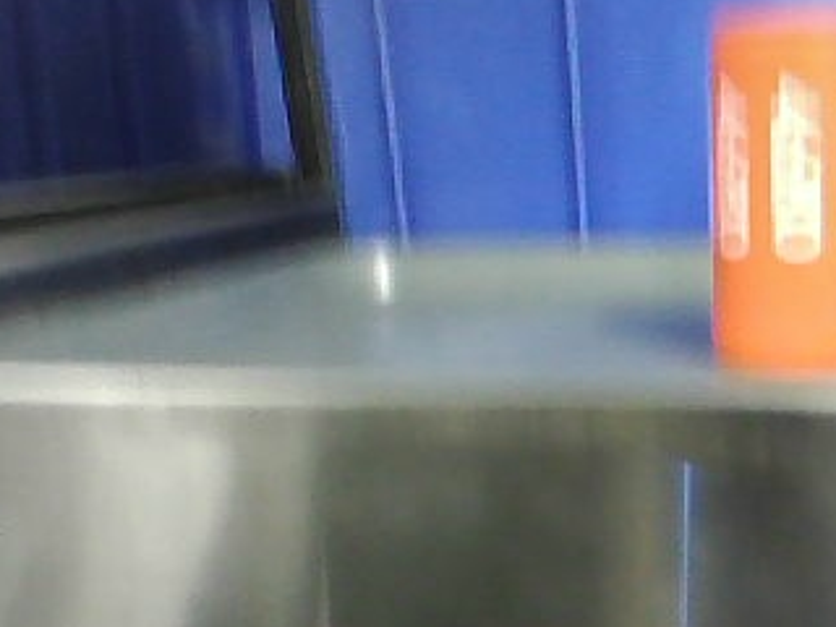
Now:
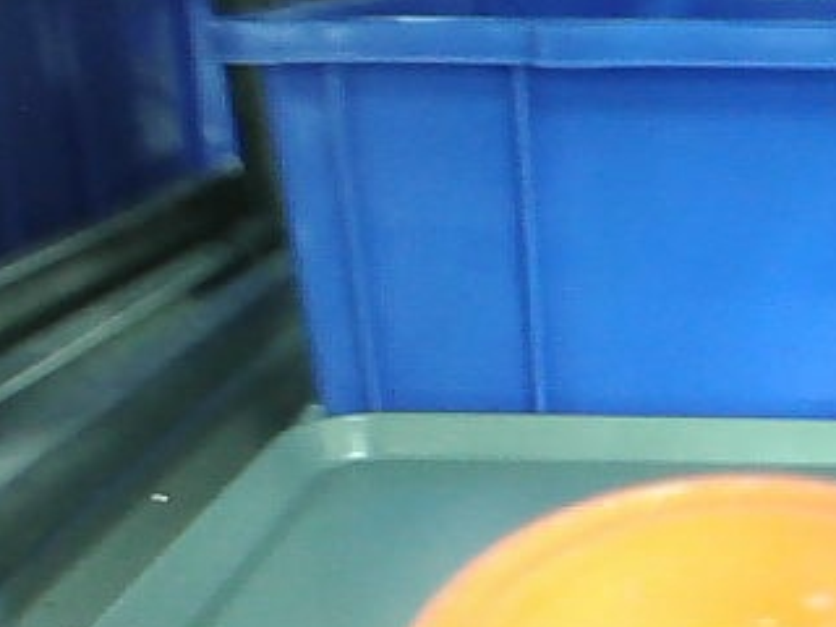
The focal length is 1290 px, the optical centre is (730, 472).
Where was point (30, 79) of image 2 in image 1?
[82, 37]
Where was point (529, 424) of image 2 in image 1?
[572, 254]
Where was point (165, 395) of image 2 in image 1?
[188, 257]
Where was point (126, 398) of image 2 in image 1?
[143, 242]
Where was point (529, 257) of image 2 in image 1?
[571, 62]
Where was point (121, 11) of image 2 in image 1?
out of view
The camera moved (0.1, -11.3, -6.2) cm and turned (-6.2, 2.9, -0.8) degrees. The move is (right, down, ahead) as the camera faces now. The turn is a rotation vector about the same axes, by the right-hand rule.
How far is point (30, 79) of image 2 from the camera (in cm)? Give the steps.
Match in image 1: (82, 37)
Lens distortion: small
With the camera's turn undone = (82, 37) rotated by (6.2, -2.9, 0.8) degrees = (-26, -150)
Shift in y = -150 − 79 = -229 px
Pixels from centre = -150 − 472 = -622 px
Depth = (focal length × move down − pixels from centre × move ahead) ÷ shift = (1290 × (-11.3) − (-622) × (-6.2)) ÷ (-229) = (-14577 − 3856.4) ÷ (-229) = -18433.4 ÷ (-229) = 80.5 cm
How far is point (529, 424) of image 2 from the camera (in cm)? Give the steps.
Match in image 1: (572, 254)
Lens distortion: small
With the camera's turn undone = (572, 254) rotated by (6.2, -2.9, 0.8) degrees = (505, 102)
Shift in y = 102 − 424 = -322 px
Pixels from centre = 102 − 472 = -370 px
Depth = (focal length × move down − pixels from centre × move ahead) ÷ shift = (1290 × (-11.3) − (-370) × (-6.2)) ÷ (-322) = (-14577 − 2294) ÷ (-322) = -16871 ÷ (-322) = 52.4 cm
